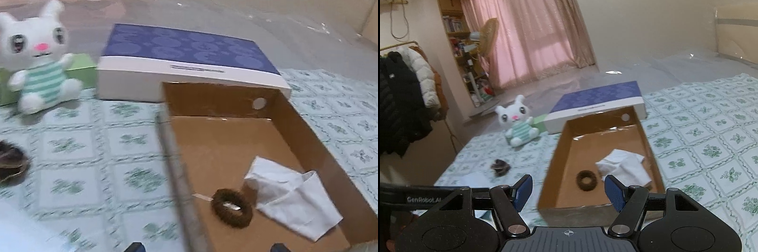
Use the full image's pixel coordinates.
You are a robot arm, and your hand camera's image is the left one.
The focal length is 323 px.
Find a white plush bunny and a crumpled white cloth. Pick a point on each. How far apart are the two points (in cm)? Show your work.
White plush bunny: at (39, 57), depth ≈ 42.7 cm
Crumpled white cloth: at (293, 195), depth ≈ 39.6 cm
Gap across the image ≈ 42.3 cm
Depth gap = 42.7 - 39.6 = 3.1 cm
Distance = √(gap across the image² + depth gap²) = √(42.3² + 3.1²) = 42.4 cm
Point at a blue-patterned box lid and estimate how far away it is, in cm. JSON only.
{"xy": [192, 64], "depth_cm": 57.3}
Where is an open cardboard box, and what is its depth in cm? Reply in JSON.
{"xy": [322, 152], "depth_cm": 44.6}
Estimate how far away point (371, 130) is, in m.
0.647
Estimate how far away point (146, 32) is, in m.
0.668
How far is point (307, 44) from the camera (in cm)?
106.6
